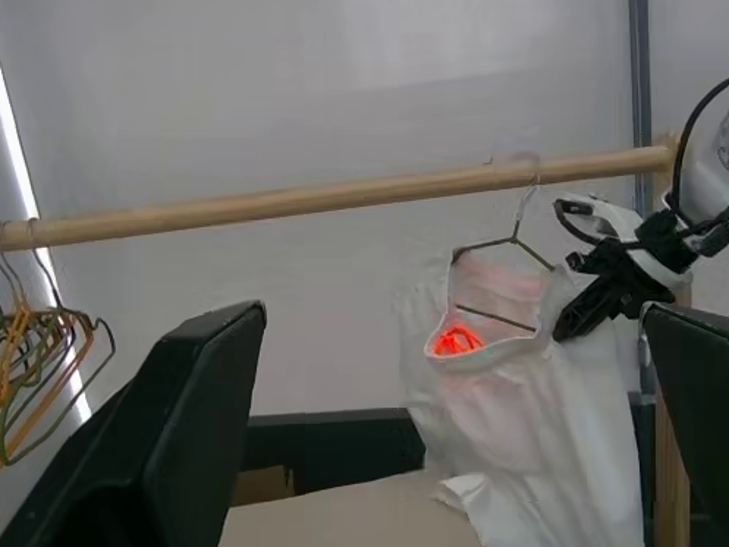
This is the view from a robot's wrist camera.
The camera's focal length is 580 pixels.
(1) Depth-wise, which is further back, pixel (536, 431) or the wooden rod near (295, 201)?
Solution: wooden rod near (295, 201)
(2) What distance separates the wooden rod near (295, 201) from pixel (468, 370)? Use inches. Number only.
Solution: 9.9
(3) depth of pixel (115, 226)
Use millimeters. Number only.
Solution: 618
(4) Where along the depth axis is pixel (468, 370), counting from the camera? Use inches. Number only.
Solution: 22.6
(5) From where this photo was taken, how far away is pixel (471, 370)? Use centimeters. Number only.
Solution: 57.3
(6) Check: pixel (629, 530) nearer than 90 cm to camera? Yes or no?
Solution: Yes.
